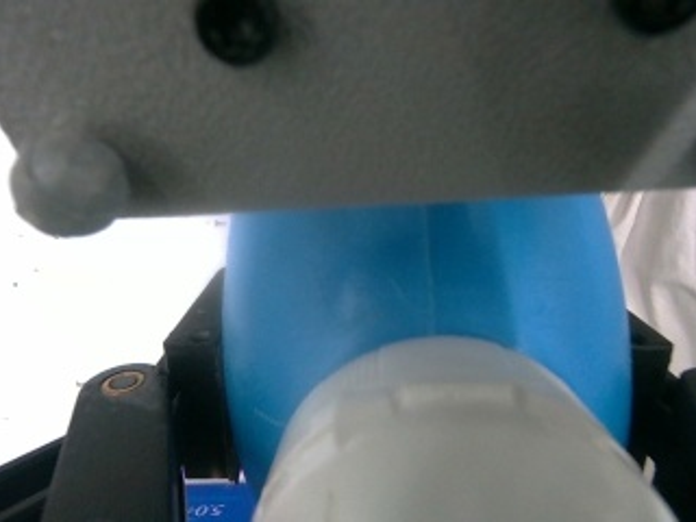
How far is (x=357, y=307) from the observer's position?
6.5cm

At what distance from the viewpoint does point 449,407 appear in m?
0.052

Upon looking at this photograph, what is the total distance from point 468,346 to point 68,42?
0.053m

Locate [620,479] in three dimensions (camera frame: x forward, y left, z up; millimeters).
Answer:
(48, -28, -22)

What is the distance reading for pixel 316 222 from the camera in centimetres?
6.9

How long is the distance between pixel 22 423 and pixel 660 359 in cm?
37.3

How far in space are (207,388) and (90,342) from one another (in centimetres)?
27.7

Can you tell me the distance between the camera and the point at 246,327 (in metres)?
0.073

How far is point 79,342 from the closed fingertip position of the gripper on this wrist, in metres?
0.273

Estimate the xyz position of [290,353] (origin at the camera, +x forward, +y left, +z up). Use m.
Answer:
(0.068, 0.008, -0.013)

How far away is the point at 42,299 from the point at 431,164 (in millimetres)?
332

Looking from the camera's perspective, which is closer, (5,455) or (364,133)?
(364,133)

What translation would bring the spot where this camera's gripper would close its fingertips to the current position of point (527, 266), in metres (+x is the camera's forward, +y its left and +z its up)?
(-0.046, -0.016, 0.007)

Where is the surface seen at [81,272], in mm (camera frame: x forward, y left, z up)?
(300, 170, -8)

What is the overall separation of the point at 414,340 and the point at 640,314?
395 mm

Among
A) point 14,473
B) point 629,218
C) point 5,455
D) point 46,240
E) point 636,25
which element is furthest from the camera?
point 629,218

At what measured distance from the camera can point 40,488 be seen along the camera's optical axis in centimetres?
6.6

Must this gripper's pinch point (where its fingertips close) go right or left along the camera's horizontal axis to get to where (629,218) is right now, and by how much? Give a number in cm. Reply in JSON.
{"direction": "right", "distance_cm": 21.9}

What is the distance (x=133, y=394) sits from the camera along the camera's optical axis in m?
0.068

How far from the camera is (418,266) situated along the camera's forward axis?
0.065 metres

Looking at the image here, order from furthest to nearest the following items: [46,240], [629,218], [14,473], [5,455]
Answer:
1. [629,218]
2. [5,455]
3. [46,240]
4. [14,473]

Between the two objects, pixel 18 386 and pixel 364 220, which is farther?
pixel 18 386

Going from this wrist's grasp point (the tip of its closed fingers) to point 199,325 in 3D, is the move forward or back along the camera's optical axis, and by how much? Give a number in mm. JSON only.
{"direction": "back", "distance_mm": 34}

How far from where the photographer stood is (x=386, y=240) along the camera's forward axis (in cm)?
6.6

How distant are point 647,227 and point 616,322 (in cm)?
35.7

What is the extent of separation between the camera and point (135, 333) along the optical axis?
30.8cm

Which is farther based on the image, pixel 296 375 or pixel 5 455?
pixel 5 455
